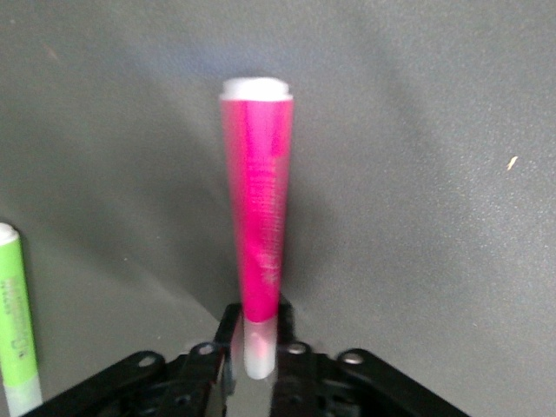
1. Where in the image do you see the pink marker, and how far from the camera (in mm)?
column 261, row 227, 127 mm
